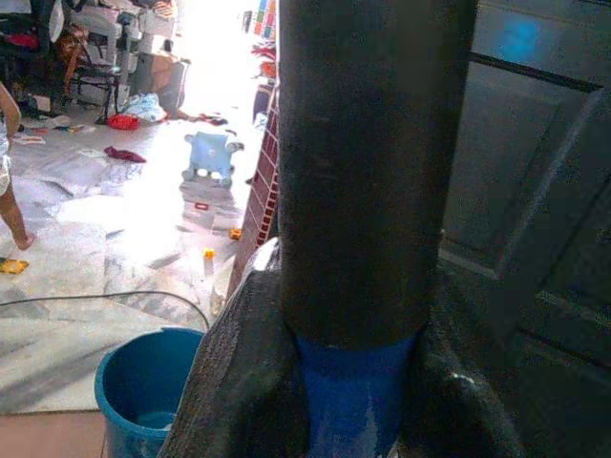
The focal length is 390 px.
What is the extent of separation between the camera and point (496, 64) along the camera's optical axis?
58.3 cm

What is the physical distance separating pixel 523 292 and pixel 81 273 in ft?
4.005

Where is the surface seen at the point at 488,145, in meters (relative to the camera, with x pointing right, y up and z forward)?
(0.284, 0.123, 0.610)

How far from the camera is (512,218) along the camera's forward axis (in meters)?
0.620

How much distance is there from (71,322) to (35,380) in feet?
0.608

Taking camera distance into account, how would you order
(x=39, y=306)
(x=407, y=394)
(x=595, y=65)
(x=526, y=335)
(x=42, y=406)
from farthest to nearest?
(x=39, y=306) > (x=42, y=406) > (x=526, y=335) > (x=595, y=65) > (x=407, y=394)

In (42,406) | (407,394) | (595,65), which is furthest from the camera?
(42,406)

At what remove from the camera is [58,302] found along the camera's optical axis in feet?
3.588

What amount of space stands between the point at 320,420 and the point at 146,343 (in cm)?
82.2

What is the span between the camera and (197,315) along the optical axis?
119.1 centimetres

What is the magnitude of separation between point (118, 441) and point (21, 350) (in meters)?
0.467

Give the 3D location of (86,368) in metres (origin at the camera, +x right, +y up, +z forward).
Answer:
(-0.531, -0.349, 0.938)

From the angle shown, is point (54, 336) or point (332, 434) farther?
point (54, 336)

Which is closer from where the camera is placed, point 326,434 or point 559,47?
point 326,434

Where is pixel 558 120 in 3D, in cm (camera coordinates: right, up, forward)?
(36.7, 15.1, 56.7)

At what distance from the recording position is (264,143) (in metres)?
0.832

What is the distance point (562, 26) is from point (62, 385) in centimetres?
117.1

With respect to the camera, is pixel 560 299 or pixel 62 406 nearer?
pixel 560 299

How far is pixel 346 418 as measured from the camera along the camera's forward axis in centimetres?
6.5

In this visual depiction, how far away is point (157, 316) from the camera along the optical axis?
114.3 cm

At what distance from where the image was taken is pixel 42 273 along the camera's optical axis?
1.186m

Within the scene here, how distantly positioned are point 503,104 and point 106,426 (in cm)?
84.1

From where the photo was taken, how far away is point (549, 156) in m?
0.580
